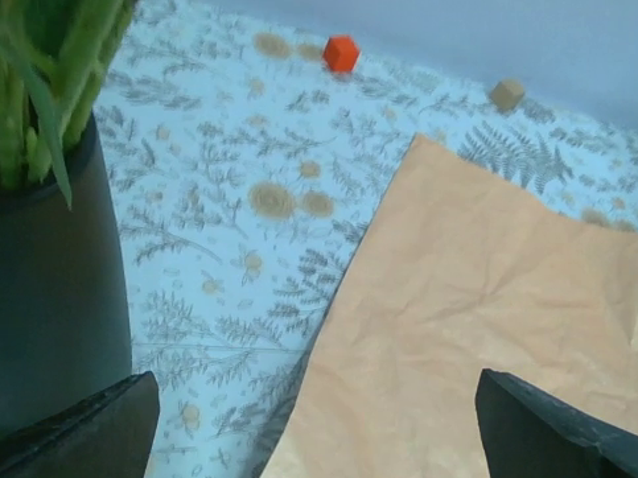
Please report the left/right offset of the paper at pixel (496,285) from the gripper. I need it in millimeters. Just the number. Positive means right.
155
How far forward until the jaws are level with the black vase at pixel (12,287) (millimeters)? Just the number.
51
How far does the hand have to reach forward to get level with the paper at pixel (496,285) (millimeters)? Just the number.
264
